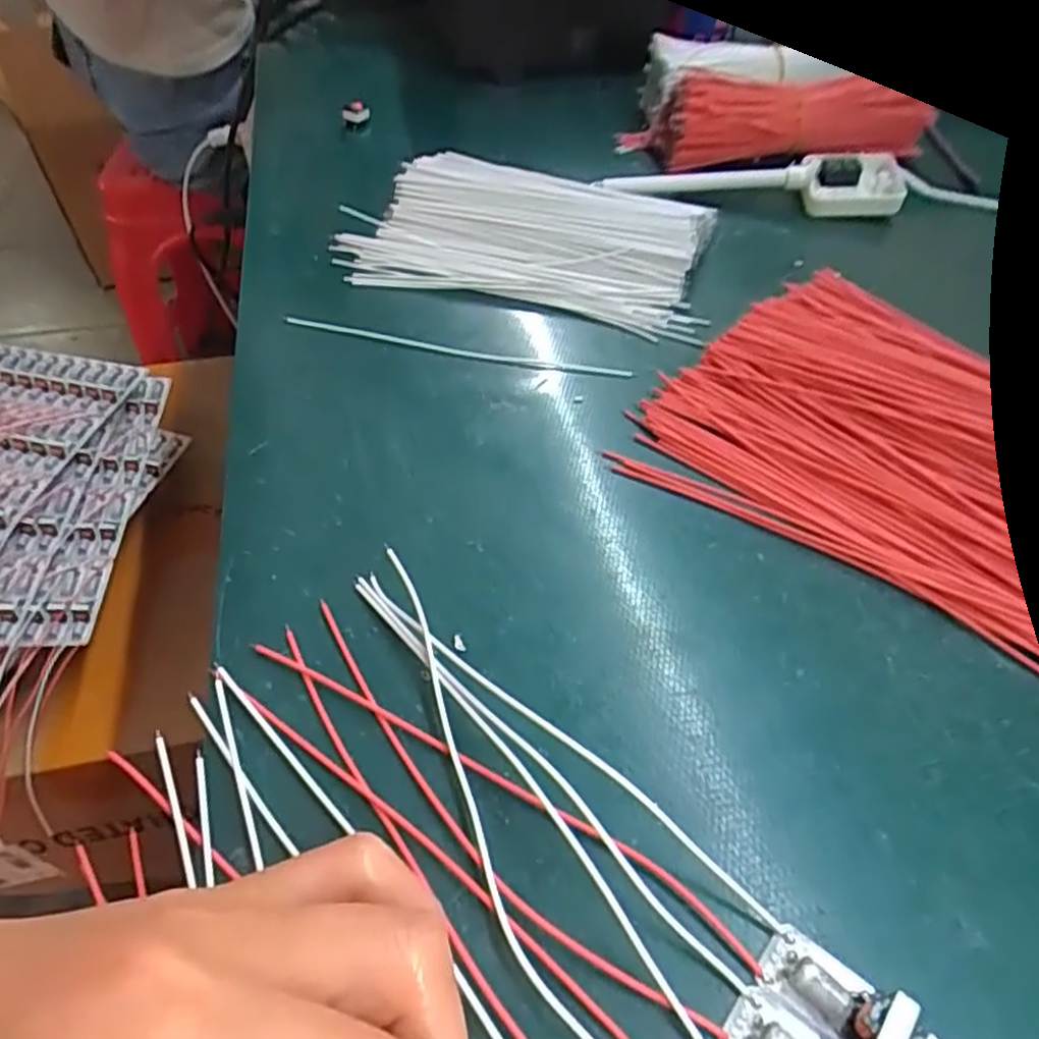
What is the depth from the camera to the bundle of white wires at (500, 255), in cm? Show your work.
Edge pixels: (333, 253), (707, 323)
Actual span across the line of sight ≈ 18.6 cm
Span in the image = √((707 - 333)² + (323 - 253)²) = 380 px
Focal length ≈ 730 px
Depth = focal length × actual span / span in the image = 730 × 18.6 / 380 = 35.7 cm
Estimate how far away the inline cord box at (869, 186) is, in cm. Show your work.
Edge pixels: (799, 190), (907, 189)
Actual span across the line of sight ≈ 5.7 cm
Span in the image = √((907 - 799)² + (190 - 189)²) = 108 px
Depth = focal length × actual span / span in the image = 730 × 5.7 / 108 = 38.5 cm
